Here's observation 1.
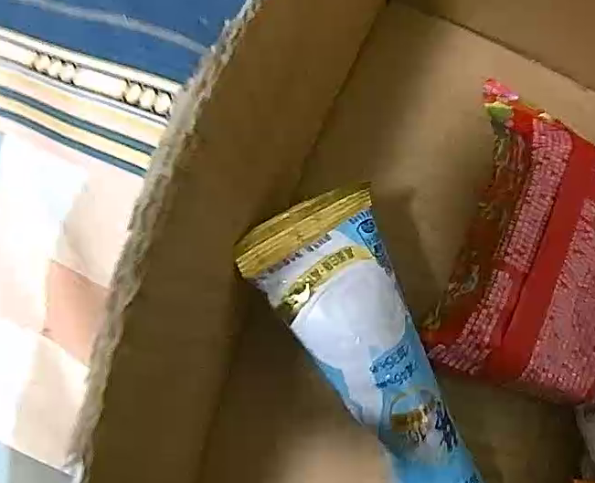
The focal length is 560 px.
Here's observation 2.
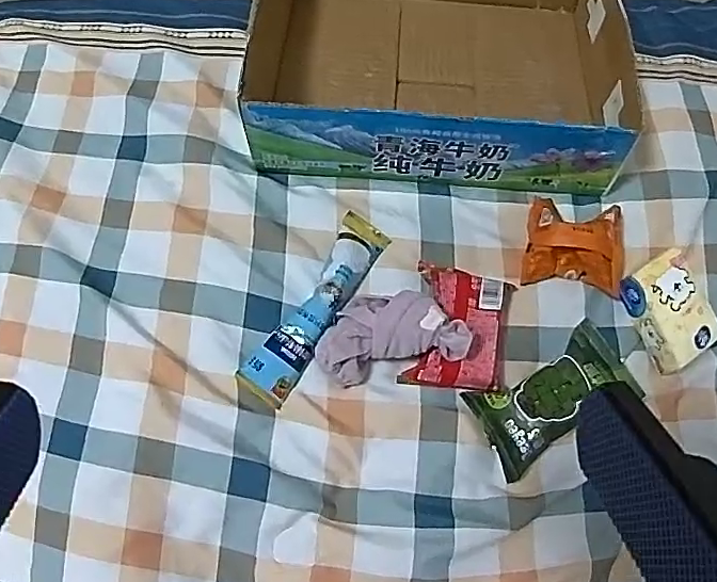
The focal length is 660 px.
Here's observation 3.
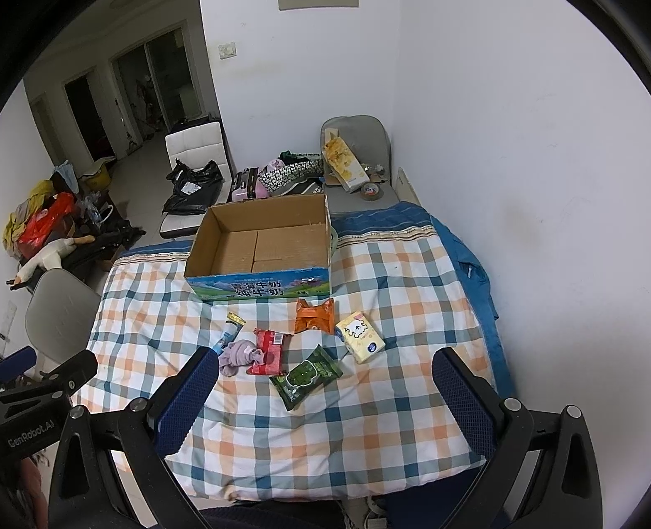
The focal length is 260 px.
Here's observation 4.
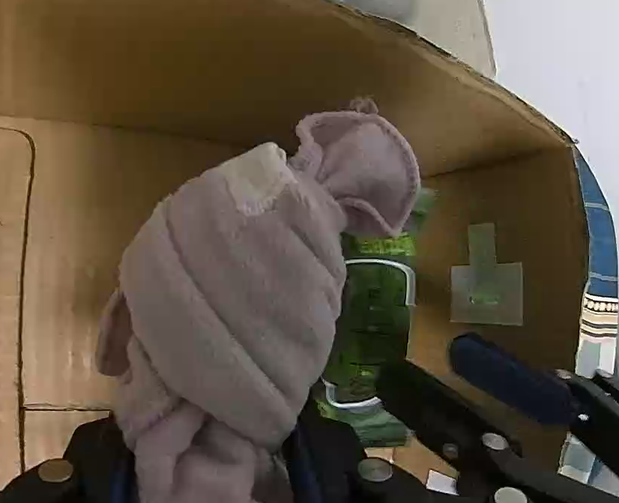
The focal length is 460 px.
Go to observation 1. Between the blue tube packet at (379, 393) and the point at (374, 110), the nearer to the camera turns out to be the blue tube packet at (379, 393).
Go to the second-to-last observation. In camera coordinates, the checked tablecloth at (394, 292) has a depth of 59 cm.
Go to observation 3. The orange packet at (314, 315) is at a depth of 54 cm.
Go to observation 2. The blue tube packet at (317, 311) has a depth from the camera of 54 cm.
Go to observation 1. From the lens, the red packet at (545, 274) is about 17 cm away.
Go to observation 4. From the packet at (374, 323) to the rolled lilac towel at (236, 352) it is 11 cm.
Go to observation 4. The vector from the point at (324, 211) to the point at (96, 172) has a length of 13 cm.
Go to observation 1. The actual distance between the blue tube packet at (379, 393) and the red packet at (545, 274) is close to 7 cm.
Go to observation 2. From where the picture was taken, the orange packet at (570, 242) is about 54 cm away.
